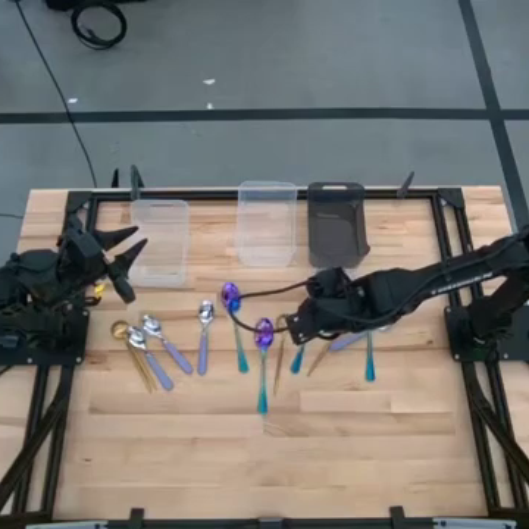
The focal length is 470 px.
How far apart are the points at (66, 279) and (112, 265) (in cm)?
7.7
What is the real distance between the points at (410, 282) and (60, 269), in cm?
56.5
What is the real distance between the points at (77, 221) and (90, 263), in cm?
10.4
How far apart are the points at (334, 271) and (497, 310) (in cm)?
30.8
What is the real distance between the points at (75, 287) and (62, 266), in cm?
4.1
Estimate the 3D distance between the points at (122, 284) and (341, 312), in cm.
36.6
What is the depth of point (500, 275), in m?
0.667
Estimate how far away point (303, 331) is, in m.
0.829
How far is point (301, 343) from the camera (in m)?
0.828
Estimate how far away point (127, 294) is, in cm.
78.8
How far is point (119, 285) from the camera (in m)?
0.788
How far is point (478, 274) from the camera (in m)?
0.657
